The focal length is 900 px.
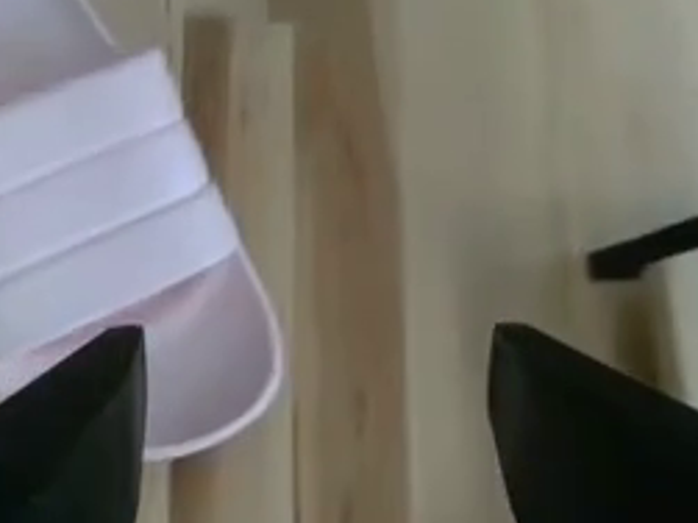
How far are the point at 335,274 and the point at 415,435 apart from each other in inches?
2.63

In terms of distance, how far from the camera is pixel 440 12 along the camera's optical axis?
38.1cm

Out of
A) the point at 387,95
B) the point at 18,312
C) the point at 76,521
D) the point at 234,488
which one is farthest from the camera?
the point at 387,95

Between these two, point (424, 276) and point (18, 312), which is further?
point (424, 276)

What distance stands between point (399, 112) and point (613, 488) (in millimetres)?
295

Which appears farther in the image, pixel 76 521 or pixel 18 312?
pixel 18 312

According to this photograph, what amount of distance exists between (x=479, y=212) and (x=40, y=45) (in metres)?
0.182

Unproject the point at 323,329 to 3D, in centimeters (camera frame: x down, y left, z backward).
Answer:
(2.5, 1.1, -34.2)

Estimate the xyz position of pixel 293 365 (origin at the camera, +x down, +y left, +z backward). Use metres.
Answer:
(0.038, 0.022, -0.336)

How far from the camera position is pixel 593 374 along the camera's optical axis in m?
0.096

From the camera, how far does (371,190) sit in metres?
0.357

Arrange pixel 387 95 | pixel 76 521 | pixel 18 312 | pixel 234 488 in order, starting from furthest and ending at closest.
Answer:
pixel 387 95, pixel 234 488, pixel 18 312, pixel 76 521

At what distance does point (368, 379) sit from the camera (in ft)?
1.129

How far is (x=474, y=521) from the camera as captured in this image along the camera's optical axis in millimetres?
348

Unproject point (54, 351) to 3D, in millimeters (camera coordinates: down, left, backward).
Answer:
(29, 97, -289)

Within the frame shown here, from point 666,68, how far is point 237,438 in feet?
0.812

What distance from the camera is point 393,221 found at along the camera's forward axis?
1.175 ft

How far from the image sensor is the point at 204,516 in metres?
0.317

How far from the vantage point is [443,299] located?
14.15 inches

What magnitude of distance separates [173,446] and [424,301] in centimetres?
11.2

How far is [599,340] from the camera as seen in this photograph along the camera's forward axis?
378 mm

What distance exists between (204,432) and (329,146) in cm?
12.1

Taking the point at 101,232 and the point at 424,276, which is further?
the point at 424,276
